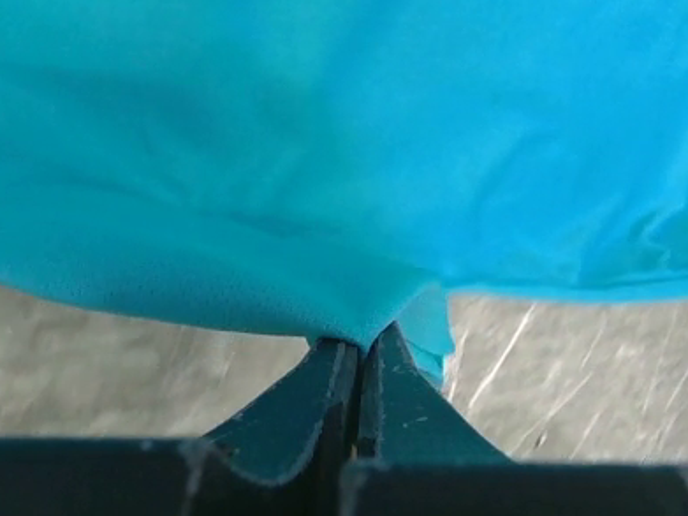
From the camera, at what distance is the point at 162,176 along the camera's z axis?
232 millimetres

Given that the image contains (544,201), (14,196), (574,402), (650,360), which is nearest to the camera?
(14,196)

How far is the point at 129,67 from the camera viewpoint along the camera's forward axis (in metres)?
0.215

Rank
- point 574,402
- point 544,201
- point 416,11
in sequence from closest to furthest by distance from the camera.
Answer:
point 416,11 < point 544,201 < point 574,402

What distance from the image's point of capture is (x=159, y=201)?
0.232 meters

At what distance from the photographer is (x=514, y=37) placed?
0.957ft

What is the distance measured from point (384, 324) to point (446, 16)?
0.176 metres

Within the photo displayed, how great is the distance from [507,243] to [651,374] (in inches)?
8.54

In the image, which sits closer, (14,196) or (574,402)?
(14,196)

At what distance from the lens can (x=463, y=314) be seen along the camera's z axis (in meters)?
0.337

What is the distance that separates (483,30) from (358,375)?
0.213 metres

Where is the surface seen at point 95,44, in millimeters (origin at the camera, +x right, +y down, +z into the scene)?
(-73, -63, 208)

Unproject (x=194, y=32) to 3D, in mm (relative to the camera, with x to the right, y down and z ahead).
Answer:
(-47, -72, 221)

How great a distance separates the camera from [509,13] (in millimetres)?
286

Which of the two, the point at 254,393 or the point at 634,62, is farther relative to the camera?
the point at 634,62

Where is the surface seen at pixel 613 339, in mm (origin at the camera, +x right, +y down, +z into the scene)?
(171, 52, 427)

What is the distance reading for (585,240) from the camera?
1.200 ft

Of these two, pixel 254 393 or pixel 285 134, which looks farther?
pixel 254 393

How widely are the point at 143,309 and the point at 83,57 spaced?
7.6 centimetres

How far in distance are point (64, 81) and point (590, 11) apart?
0.233 m

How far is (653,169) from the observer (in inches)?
15.03

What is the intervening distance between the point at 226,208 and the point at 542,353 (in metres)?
0.222

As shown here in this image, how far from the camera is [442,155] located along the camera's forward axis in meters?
0.290
